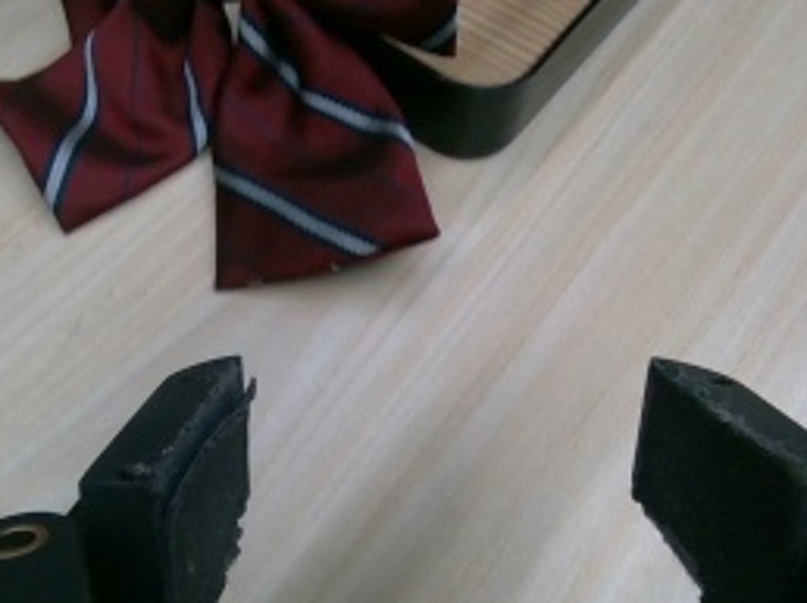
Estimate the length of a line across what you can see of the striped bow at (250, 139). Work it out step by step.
Real span ≈ 11.7 cm
Edge pixels: (10, 139), (411, 139)
Span in the image = 411 − 10 = 401 px
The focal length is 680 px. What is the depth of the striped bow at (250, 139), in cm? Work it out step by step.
Distance from the camera = focal length × real span ÷ span in the image = 680 × 11.7 ÷ 401 = 19.8 cm
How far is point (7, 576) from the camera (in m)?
0.06
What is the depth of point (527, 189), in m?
0.21
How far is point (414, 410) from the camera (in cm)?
17.7
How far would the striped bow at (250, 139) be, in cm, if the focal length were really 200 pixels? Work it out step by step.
Distance from the camera = focal length × real span ÷ span in the image = 200 × 11.7 ÷ 401 = 5.8 cm
